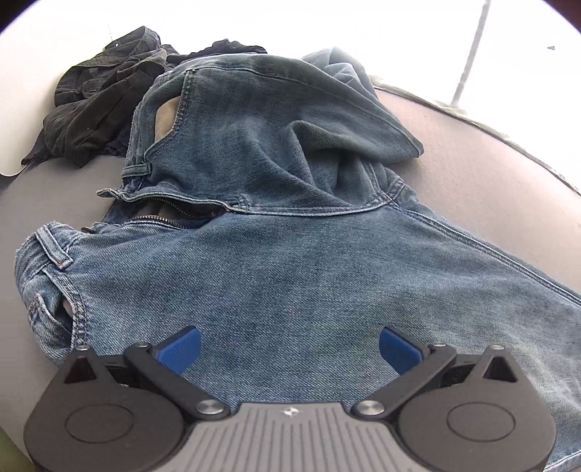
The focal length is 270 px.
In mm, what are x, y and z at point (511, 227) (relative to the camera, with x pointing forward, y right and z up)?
(271, 294, 50)

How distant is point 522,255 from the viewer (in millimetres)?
246

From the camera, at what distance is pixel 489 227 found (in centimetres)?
26.5

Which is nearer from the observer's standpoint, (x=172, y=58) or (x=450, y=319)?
(x=450, y=319)

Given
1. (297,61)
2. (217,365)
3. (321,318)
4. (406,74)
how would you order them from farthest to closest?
(406,74) > (297,61) > (321,318) > (217,365)

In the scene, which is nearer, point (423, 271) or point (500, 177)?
point (423, 271)

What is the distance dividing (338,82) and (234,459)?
317mm

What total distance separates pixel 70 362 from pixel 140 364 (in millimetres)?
28

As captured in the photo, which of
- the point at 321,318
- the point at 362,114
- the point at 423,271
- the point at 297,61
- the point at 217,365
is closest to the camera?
the point at 217,365

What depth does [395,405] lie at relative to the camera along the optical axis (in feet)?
0.199

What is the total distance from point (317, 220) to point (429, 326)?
4.65 inches

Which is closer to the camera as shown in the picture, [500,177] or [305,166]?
[305,166]

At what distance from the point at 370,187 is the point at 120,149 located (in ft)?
1.046

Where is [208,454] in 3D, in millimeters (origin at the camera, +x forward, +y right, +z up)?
(44, -17, -39)

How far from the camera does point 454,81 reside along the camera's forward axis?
0.395 m

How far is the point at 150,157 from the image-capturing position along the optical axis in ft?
0.741

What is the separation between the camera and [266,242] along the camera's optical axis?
197 mm

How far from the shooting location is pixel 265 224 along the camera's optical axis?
20.1 centimetres

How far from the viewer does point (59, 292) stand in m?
0.135

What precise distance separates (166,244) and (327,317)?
4.92 inches

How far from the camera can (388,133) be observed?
266 millimetres

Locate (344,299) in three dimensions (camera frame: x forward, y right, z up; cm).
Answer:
(18.2, 3.6, -2.4)

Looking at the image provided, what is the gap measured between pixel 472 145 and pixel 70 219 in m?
0.621
